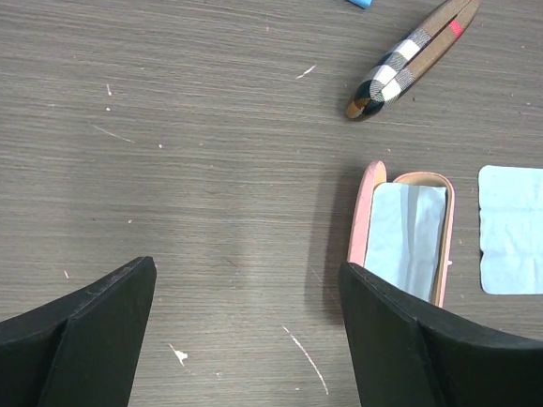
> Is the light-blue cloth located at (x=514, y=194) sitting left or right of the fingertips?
right
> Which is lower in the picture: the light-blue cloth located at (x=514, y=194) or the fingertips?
the fingertips
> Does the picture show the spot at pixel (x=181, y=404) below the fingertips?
yes
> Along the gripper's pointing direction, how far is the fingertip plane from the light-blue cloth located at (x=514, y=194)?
approx. 0.194 m
